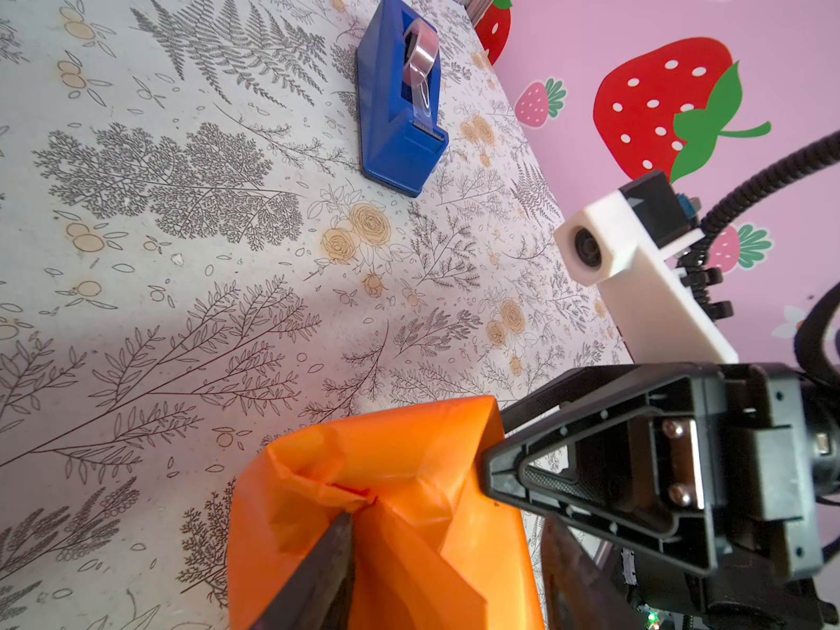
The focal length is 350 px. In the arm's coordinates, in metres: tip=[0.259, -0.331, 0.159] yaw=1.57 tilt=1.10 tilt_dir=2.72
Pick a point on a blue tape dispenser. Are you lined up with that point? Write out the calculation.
Blue tape dispenser: at (406, 143)
Where the gripper would land, going straight down: (443, 526)
Gap right in the image ≈ 0.025 m, ignoring height (the point only appears left of the landing spot because of the viewpoint)
Gap up in the image ≈ 0.260 m
Image right, in the arm's axes = (cos(yaw), sin(yaw)) = (cos(1.57), sin(1.57)) = (0.001, 1.000)
Image up, in the arm's axes = (-sin(yaw), cos(yaw)) = (-1.000, 0.001)
Move = gap right × image right + gap up × image up = 0.025 × (0.001, 1.000) + 0.260 × (-1.000, 0.001) = (-0.260, 0.025) m
Target = tip + move = (0.259, -0.331) + (-0.260, 0.025) = (-0.001, -0.306) m
Distance to move = √((-0.260)² + 0.025²) = 0.261 m
Lined up (within 0.02 m)? 0.261 ≥ 0.02, so no
